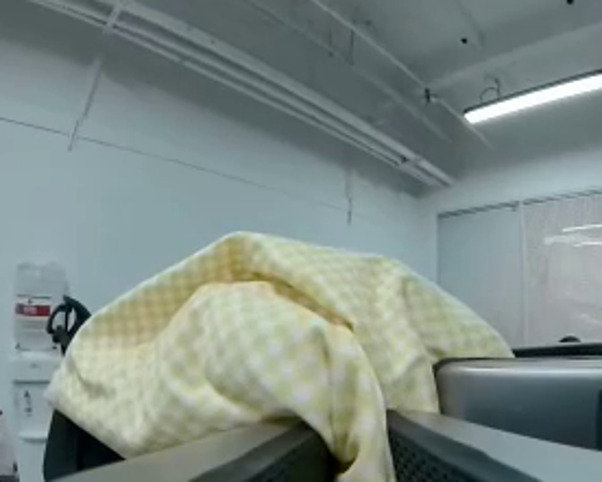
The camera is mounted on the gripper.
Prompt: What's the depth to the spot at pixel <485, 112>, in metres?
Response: 2.35m

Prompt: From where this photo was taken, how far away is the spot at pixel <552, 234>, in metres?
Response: 2.74m

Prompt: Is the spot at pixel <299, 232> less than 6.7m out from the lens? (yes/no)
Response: yes

